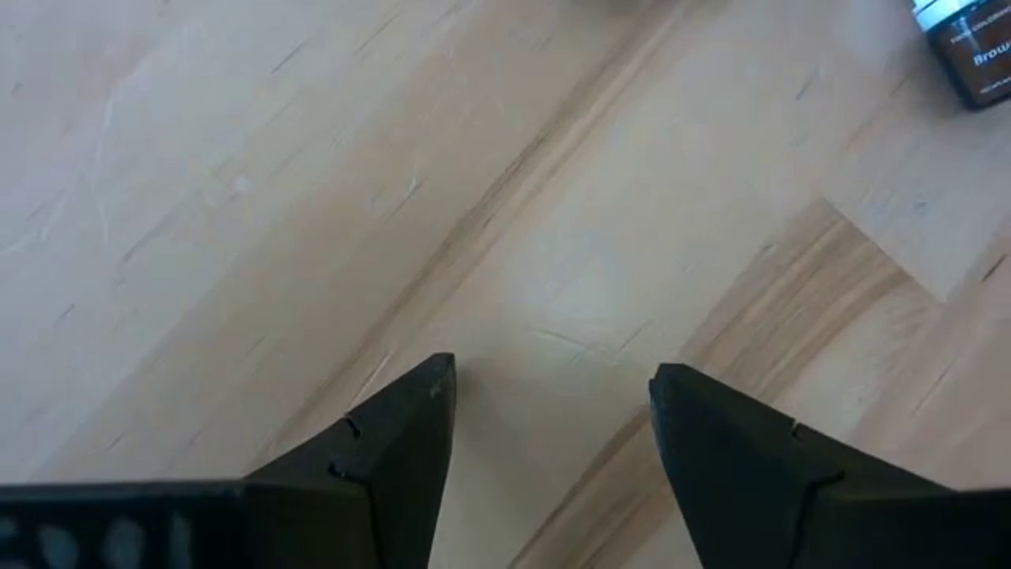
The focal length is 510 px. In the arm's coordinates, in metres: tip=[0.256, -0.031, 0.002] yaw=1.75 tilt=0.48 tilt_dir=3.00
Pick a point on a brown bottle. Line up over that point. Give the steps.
Brown bottle: pixel (977, 48)
Going straight down, the gripper lands at: (551, 377)
Error right in the picture ≈ 0.099 m
Error up in the picture ≈ 0.078 m
Picture right, in the arm's axes = (cos(yaw), sin(yaw)) = (cos(1.75), sin(1.75)) = (-0.178, 0.984)
Picture up, in the arm's axes = (-sin(yaw), cos(yaw)) = (-0.984, -0.178)
Move = error right · picture right + error up · picture up = 0.099 · (-0.178, 0.984) + 0.078 · (-0.984, -0.178) = (-0.094, 0.084) m
Goal = tip + move = (0.256, -0.031) + (-0.094, 0.084) = (0.162, 0.053) m
Length of the move = √((-0.094)² + 0.084²) = 0.126 m
Lined up before moving (within 0.02 m)? 0.126 ≥ 0.02, so no
